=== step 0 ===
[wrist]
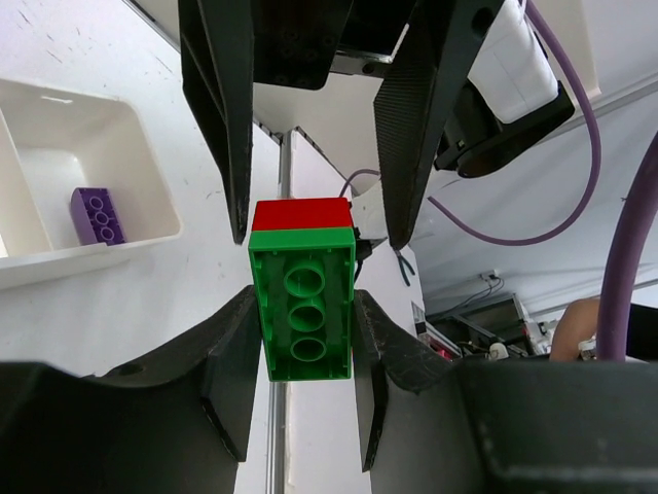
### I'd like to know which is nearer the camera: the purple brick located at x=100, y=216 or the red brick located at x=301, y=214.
The red brick is nearer.

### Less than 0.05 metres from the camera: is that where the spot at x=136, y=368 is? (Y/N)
N.

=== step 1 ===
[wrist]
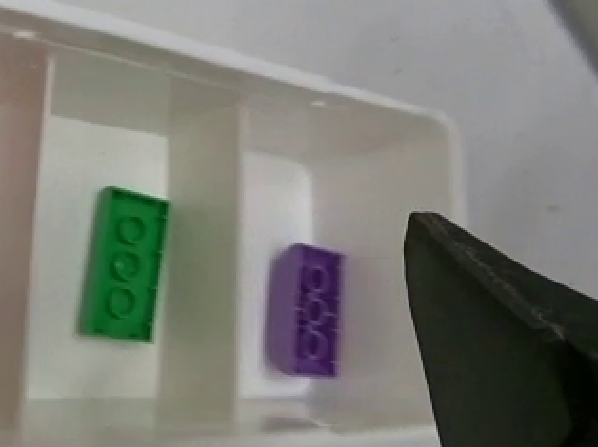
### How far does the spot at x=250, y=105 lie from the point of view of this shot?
Roughly 0.320 metres.

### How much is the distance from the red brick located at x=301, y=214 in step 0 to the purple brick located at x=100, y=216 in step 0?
Somewhere around 0.336 metres.

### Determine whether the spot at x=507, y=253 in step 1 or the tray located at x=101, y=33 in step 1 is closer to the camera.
The closer one is the tray located at x=101, y=33 in step 1.

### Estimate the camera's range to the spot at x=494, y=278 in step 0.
2.669 metres from the camera.

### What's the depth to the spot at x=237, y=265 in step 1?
About 0.305 metres.

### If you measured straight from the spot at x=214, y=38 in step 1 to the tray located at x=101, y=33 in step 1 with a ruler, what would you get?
Roughly 0.151 metres.

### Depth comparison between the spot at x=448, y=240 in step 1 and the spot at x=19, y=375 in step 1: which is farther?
The spot at x=19, y=375 in step 1 sits farther back.

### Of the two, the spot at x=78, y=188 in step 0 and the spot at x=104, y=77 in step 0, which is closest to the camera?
The spot at x=78, y=188 in step 0, by the look of it.

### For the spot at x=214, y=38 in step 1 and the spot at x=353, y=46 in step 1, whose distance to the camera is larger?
The spot at x=353, y=46 in step 1, by depth.

